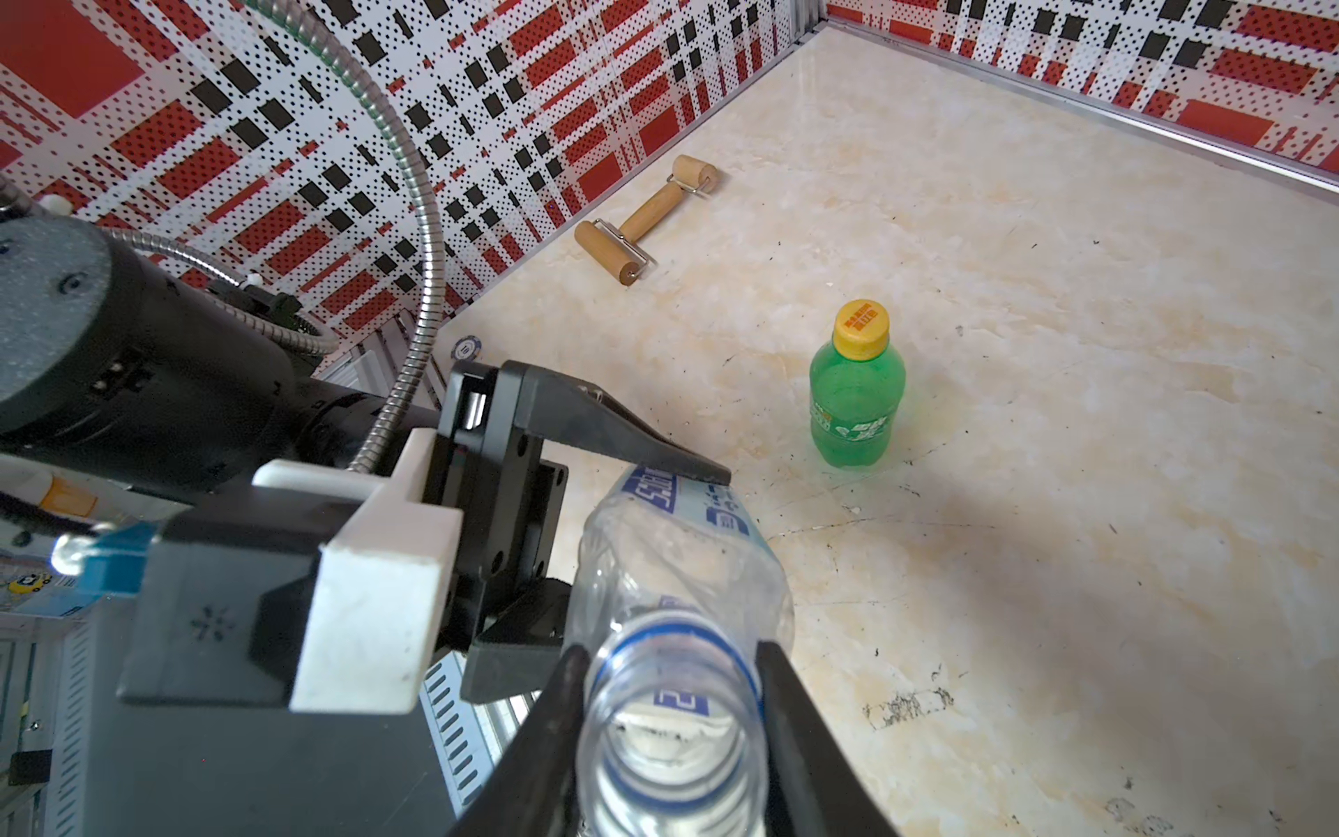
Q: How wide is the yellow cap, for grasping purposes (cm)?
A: around 2.9 cm
